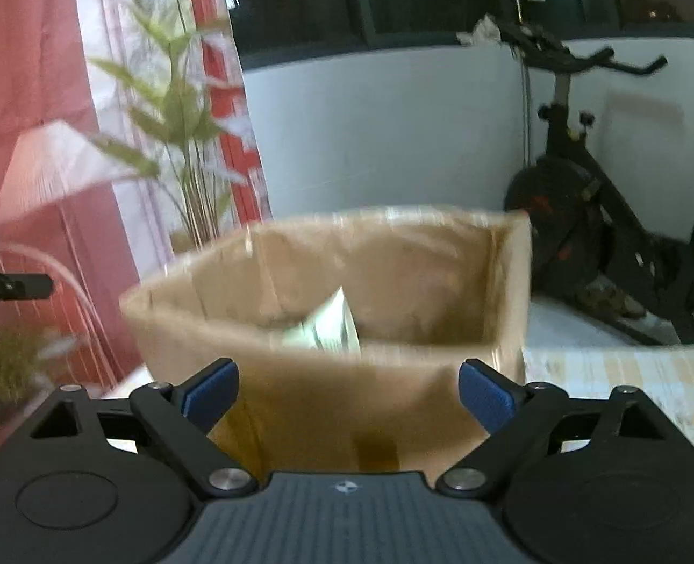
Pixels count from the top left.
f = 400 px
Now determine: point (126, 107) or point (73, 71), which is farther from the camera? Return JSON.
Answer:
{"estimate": "point (126, 107)"}
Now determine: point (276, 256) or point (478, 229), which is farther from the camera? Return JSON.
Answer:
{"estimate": "point (276, 256)"}
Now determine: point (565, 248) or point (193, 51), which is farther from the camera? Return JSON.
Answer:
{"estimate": "point (565, 248)"}
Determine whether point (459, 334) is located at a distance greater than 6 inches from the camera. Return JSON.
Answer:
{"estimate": true}
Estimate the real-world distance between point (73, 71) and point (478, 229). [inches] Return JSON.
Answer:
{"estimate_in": 24.9}
